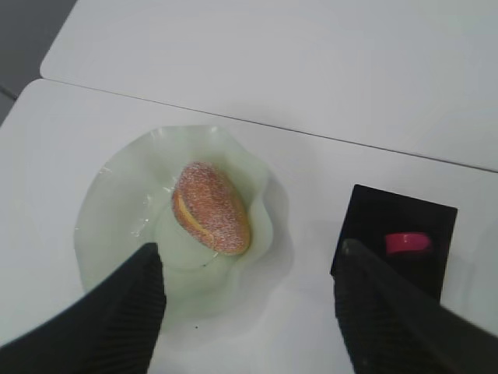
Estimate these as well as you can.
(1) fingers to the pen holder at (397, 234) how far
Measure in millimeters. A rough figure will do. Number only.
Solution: 186
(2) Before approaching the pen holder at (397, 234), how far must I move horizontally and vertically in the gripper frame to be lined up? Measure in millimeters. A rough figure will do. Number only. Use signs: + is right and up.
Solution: 109, -81
